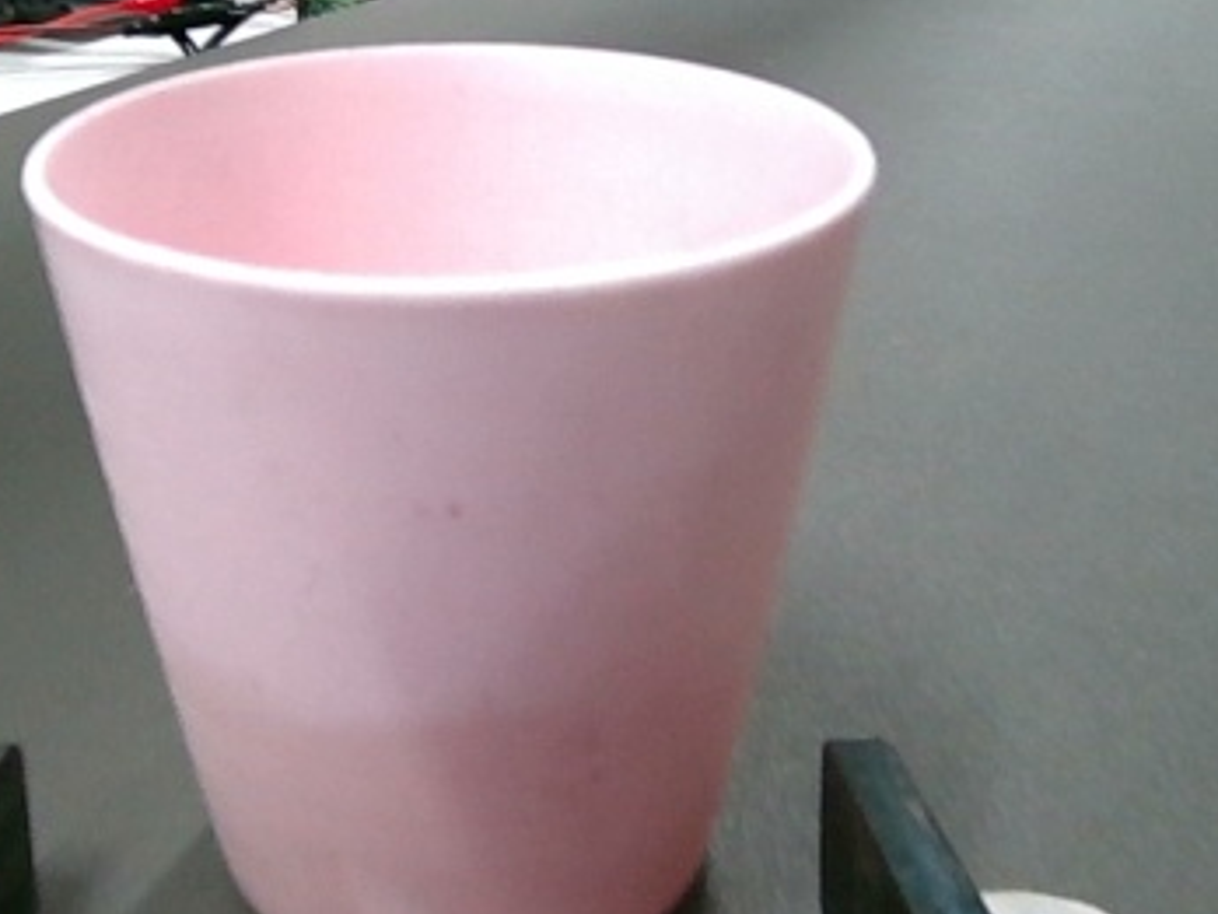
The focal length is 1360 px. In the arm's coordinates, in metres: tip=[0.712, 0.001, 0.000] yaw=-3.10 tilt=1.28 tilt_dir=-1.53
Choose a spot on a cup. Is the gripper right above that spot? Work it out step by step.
Cup: pixel (449, 334)
Spot straight below the gripper: (433, 835)
Offset right in the picture ≈ 0.007 m
Offset up in the picture ≈ -0.042 m, ignoring height (the point only appears above the landing spot because of the viewpoint)
Picture right, in the arm's axes = (cos(yaw), sin(yaw)) = (cos(-3.10), sin(-3.10)) = (-0.999, -0.042)
Picture up, in the arm's axes = (-sin(yaw), cos(yaw)) = (0.042, -0.999)
Move = offset right × picture right + offset up × picture up = 0.007 × (-0.999, -0.042) + (-0.042) × (0.042, -0.999) = (-0.009, 0.042) m
Goal = tip + move = (0.712, 0.001) + (-0.009, 0.042) = (0.703, 0.043) m
Distance to move = √((-0.009)² + 0.042²) = 0.043 m
Lined up (within 0.02 m)? 0.043 ≥ 0.02, so no
